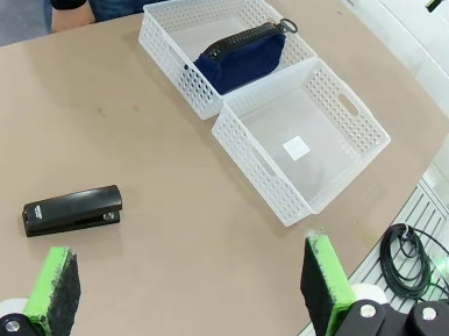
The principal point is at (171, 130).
How many mm is the black stapler from the camera along each axis? The axes are x forward, y left, z up; give signed x, y, z. Answer: [465, 111, -90]
What are the camera-frame x, y, z coordinates of the dark navy pouch, in mm? The axes are x forward, y left, z up. Answer: [704, -128, 126]
